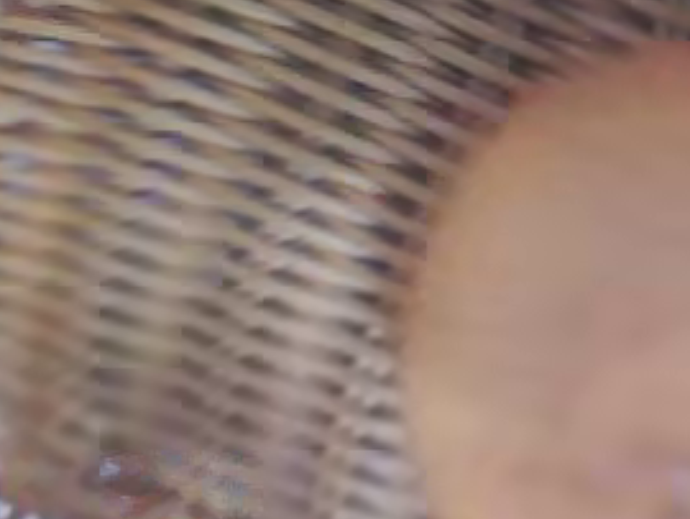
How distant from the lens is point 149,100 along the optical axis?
0.21 m

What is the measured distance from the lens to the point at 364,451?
21.5 cm

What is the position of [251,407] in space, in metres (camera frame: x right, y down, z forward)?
(-0.015, 0.025, 0.220)

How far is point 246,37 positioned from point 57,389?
71 mm

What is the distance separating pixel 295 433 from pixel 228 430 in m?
0.01

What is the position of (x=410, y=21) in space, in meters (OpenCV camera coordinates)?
(0.010, -0.036, 0.197)

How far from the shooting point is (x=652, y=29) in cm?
18.6

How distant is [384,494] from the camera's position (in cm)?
21.6

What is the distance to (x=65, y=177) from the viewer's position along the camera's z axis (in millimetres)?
220

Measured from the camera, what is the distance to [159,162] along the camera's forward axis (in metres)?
0.21

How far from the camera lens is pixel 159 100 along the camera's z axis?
212 millimetres

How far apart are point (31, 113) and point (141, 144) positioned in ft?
0.06

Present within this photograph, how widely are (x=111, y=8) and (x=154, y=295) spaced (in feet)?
0.15

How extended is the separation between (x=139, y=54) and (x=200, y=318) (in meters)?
0.04

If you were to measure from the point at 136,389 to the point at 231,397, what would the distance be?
0.056 feet

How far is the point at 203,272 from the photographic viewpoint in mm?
217

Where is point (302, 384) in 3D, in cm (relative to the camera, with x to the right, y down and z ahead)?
(-0.7, 2.0, 21.6)

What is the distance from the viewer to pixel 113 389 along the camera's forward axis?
227 millimetres
